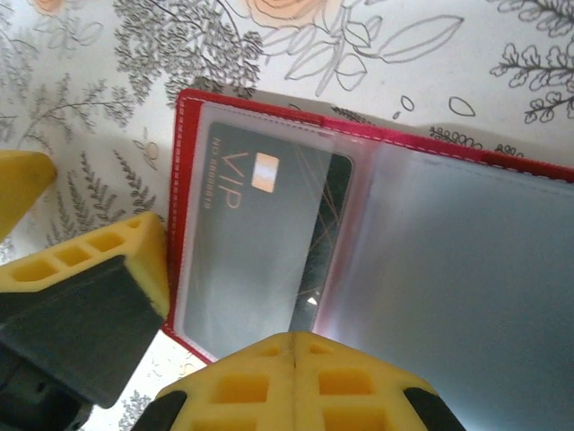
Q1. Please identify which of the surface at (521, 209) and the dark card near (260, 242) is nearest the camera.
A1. Should be the surface at (521, 209).

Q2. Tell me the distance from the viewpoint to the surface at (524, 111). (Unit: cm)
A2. The camera is 7.9 cm from the surface at (524, 111).

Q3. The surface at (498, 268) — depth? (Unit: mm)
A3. Around 83 mm.

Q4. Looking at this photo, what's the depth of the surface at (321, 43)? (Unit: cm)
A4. Close to 10.2 cm.

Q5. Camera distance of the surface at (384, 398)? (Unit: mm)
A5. Its depth is about 60 mm.

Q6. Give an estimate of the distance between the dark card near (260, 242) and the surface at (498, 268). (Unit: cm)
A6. Estimated: 7.1 cm.

